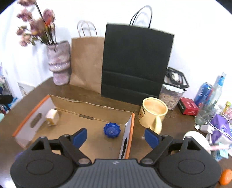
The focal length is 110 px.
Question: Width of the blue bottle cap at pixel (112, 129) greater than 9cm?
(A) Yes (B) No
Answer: B

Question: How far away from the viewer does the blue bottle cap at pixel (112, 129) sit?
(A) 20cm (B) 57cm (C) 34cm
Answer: C

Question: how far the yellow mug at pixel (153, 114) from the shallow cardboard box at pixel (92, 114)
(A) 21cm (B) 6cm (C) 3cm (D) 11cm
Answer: A

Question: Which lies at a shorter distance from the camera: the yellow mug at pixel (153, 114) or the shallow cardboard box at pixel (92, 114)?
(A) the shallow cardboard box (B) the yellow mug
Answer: B

